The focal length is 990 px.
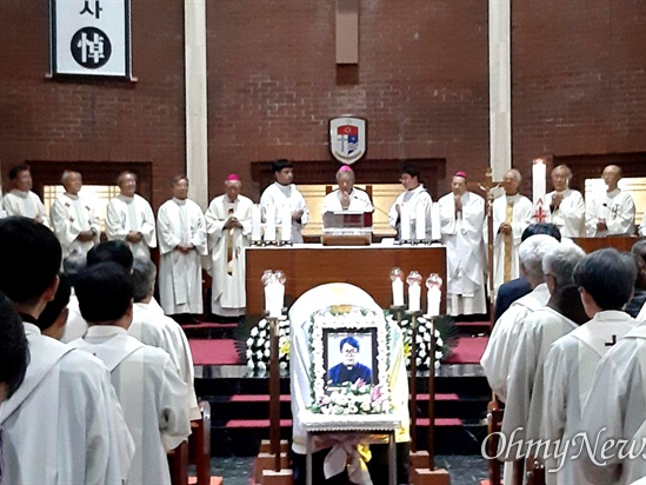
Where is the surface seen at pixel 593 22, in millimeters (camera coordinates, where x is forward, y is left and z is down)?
(13535, -3687, -2990)

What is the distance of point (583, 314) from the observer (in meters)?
4.48

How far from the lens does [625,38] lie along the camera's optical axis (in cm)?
1339

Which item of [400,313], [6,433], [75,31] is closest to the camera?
[6,433]

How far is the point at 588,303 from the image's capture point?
154 inches

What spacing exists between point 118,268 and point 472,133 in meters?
11.2

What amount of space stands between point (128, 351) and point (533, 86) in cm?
1109

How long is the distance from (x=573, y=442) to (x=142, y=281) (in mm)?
2206

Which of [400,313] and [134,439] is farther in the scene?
[400,313]

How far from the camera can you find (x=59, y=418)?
2.71 meters

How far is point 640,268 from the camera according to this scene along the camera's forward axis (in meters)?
4.94

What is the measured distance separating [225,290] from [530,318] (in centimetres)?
863

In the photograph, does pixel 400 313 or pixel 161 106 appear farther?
pixel 161 106

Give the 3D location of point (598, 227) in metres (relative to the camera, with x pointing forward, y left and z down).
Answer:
(11.95, -3.31, -0.18)

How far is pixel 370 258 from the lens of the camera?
9966mm

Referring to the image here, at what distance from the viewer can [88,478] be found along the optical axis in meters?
2.76

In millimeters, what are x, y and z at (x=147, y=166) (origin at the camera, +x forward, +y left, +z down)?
(14131, 2488, -1077)

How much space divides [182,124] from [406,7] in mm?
3639

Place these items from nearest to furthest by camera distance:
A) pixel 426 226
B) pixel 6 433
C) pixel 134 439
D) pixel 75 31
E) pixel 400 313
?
pixel 6 433
pixel 134 439
pixel 400 313
pixel 426 226
pixel 75 31

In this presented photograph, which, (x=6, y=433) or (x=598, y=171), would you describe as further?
(x=598, y=171)

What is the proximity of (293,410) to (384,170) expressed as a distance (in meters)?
8.77

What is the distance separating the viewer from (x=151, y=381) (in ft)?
12.7

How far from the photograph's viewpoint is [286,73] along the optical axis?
14.5 metres
